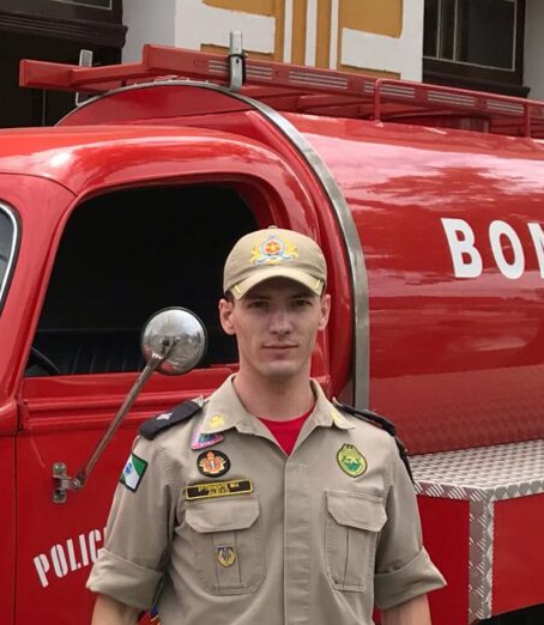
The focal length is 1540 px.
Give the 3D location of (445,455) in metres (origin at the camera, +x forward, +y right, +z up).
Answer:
(4.60, 0.52, -0.43)

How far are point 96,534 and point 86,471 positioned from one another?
195mm

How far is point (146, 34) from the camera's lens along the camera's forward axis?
868cm

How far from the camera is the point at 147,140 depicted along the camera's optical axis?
152 inches

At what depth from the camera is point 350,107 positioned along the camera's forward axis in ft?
16.9

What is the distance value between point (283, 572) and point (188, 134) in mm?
1726

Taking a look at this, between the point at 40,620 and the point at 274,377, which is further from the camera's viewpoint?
the point at 40,620

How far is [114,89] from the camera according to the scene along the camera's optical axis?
4.87 metres

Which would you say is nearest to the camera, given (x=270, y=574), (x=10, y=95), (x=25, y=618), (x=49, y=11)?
(x=270, y=574)

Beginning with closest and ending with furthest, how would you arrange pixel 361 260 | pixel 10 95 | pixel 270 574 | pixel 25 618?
pixel 270 574 → pixel 25 618 → pixel 361 260 → pixel 10 95

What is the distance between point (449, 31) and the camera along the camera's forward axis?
10516mm

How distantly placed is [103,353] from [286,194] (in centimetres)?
95

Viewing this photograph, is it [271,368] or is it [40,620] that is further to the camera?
[40,620]

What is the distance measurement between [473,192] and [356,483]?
2.29 meters

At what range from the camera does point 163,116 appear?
4684 millimetres

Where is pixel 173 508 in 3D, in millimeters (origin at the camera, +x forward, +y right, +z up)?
(2665, -171, -339)

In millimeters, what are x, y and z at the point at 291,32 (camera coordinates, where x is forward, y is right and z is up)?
(8964, 116, 1636)

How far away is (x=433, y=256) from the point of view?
4.50 meters

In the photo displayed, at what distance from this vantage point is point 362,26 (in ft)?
30.5

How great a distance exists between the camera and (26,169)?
3668 millimetres

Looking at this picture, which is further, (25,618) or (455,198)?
(455,198)

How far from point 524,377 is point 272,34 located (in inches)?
176

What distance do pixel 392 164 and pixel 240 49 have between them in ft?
1.86
